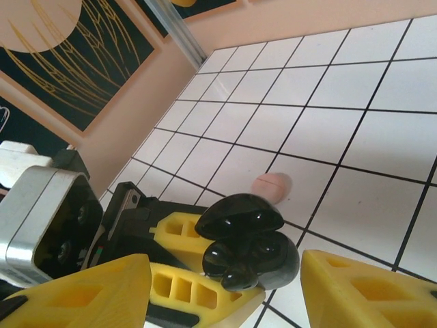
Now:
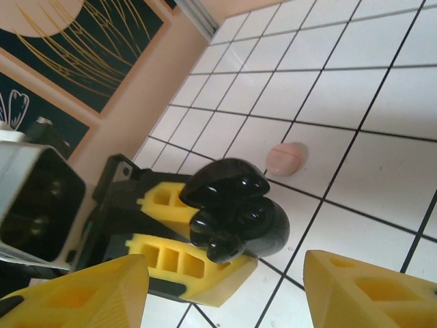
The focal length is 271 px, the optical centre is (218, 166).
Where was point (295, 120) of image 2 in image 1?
[280, 152]
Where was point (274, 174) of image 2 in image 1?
hidden
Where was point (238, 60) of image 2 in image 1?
[225, 91]
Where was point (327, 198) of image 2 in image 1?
[309, 229]
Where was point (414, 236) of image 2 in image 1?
[390, 268]
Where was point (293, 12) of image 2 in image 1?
[279, 51]
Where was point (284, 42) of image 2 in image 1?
[269, 78]
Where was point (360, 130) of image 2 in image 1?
[340, 165]
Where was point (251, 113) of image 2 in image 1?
[237, 142]
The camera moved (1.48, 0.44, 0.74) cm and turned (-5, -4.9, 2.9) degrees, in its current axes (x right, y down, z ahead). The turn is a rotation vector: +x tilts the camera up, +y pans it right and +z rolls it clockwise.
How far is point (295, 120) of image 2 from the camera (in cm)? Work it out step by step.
Match in image 1: (280, 152)
Lens distortion: small
Without the rotation = (280, 152) rotated by (5, 4.9, -2.9) degrees = (304, 124)
Disparity in x = 304 - 295 = 9 px, too small to triangulate
Depth ≈ 41.1 cm
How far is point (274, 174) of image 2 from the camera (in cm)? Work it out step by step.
Match in image 1: hidden, so can't triangulate
Depth ≈ 37.5 cm
